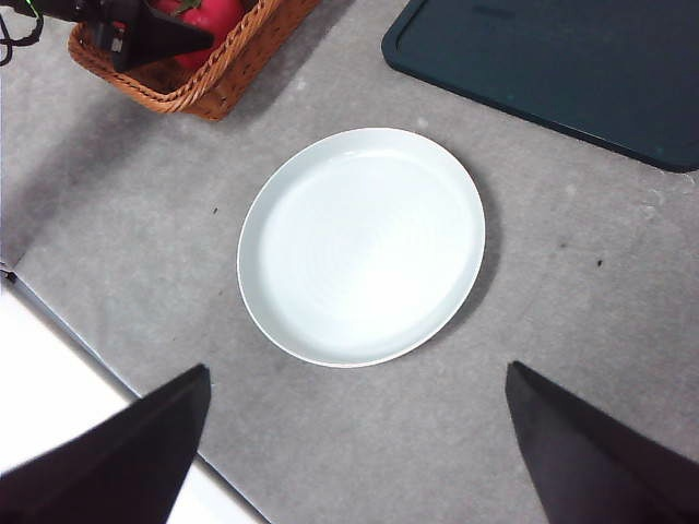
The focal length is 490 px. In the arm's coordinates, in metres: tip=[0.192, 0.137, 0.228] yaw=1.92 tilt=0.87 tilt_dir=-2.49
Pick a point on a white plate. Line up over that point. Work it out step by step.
White plate: at (363, 237)
Where the gripper would land: (471, 450)
Offset right in the picture ≈ -0.065 m
Offset up in the picture ≈ 0.149 m
Picture right, in the arm's axes = (cos(yaw), sin(yaw)) = (cos(1.92), sin(1.92)) = (-0.342, 0.940)
Picture up, in the arm's axes = (-sin(yaw), cos(yaw)) = (-0.940, -0.342)
Move = offset right · picture right + offset up · picture up = -0.065 · (-0.342, 0.940) + 0.149 · (-0.940, -0.342) = (-0.118, -0.112) m
New position = tip + move = (0.192, 0.137) + (-0.118, -0.112) = (0.074, 0.025) m
Distance to move = √((-0.118)² + (-0.112)²) = 0.163 m
Already lined up (within 0.02 m)? 0.163 ≥ 0.02, so no
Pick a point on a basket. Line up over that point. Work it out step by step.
Basket: at (208, 92)
Where the gripper would land: (471, 450)
Offset right in the picture ≈ -0.184 m
Offset up in the picture ≈ 0.280 m
Picture right, in the arm's axes = (cos(yaw), sin(yaw)) = (cos(1.92), sin(1.92)) = (-0.342, 0.940)
Picture up, in the arm's axes = (-sin(yaw), cos(yaw)) = (-0.940, -0.342)
Move = offset right · picture right + offset up · picture up = -0.184 · (-0.342, 0.940) + 0.280 · (-0.940, -0.342) = (-0.200, -0.269) m
New position = tip + move = (0.192, 0.137) + (-0.200, -0.269) = (-0.008, -0.132) m
Distance to move = √((-0.200)² + (-0.269)²) = 0.335 m
Already lined up (within 0.02 m)? 0.335 ≥ 0.02, so no
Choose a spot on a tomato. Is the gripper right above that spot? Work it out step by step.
Tomato: at (216, 16)
Where the gripper would land: (471, 450)
Offset right in the picture ≈ -0.181 m
Offset up in the picture ≈ 0.357 m
Picture right, in the arm's axes = (cos(yaw), sin(yaw)) = (cos(1.92), sin(1.92)) = (-0.342, 0.940)
Picture up, in the arm's axes = (-sin(yaw), cos(yaw)) = (-0.940, -0.342)
Move = offset right · picture right + offset up · picture up = -0.181 · (-0.342, 0.940) + 0.357 · (-0.940, -0.342) = (-0.274, -0.292) m
New position = tip + move = (0.192, 0.137) + (-0.274, -0.292) = (-0.082, -0.155) m
Distance to move = √((-0.274)² + (-0.292)²) = 0.400 m
Lined up (within 0.02 m)? 0.400 ≥ 0.02, so no
